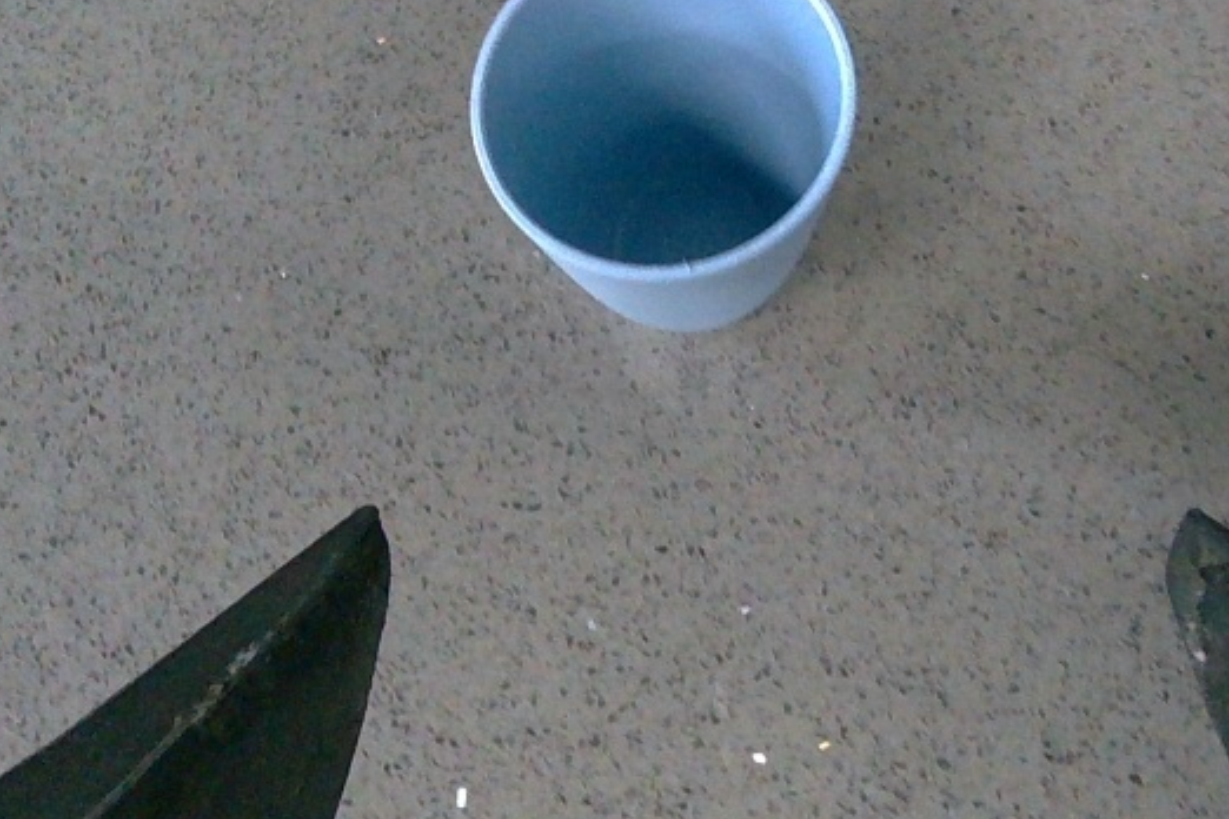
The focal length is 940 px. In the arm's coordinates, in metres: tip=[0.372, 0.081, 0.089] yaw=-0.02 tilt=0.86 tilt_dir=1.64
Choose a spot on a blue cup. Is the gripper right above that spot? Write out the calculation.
Blue cup: pixel (662, 83)
Where the gripper would land: (761, 624)
Error right in the picture ≈ -0.024 m
Error up in the picture ≈ 0.131 m
Picture right, in the arm's axes = (cos(yaw), sin(yaw)) = (cos(-0.02), sin(-0.02)) = (1.000, -0.020)
Picture up, in the arm's axes = (-sin(yaw), cos(yaw)) = (0.020, 1.000)
Move = error right × picture right + error up × picture up = -0.024 × (1.000, -0.020) + 0.131 × (0.020, 1.000) = (-0.021, 0.131) m
Target = tip + move = (0.372, 0.081) + (-0.021, 0.131) = (0.351, 0.212) m
Length of the move = √((-0.021)² + 0.131²) = 0.133 m
Lined up (within 0.02 m)? 0.133 ≥ 0.02, so no
